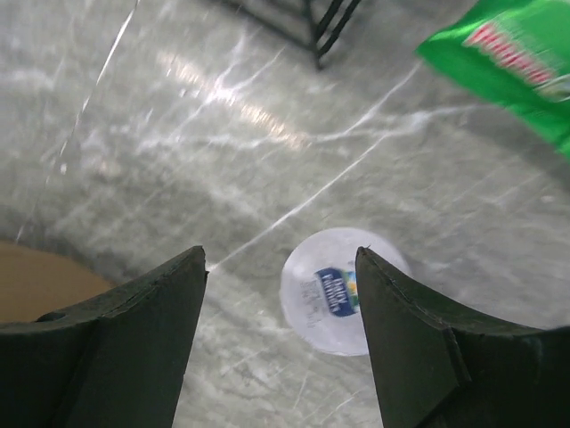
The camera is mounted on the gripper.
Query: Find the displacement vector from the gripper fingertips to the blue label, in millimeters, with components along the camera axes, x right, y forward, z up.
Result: [29, 48, -25]
